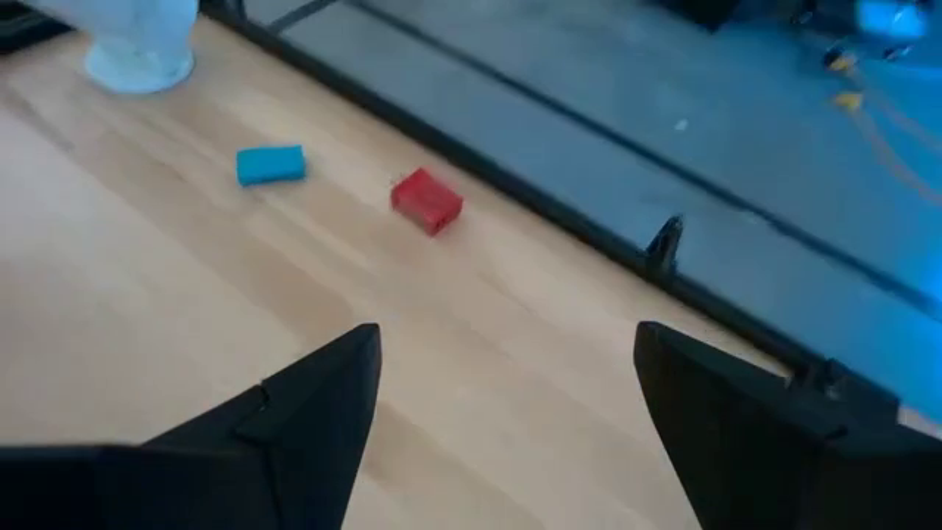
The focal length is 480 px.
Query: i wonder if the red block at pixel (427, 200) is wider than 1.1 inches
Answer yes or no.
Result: Yes.
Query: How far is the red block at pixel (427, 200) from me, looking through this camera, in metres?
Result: Roughly 0.454 metres.
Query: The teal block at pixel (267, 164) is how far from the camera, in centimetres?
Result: Roughly 46.7 centimetres.
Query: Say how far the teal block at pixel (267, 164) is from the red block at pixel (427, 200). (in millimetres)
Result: Roughly 164 millimetres.
